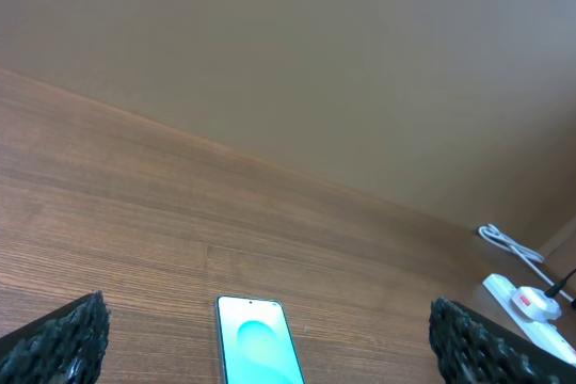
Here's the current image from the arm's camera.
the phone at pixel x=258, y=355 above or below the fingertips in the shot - Below
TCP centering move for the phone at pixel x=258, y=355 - Left by 0.015 m, down by 0.179 m
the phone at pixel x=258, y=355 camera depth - 0.290 m
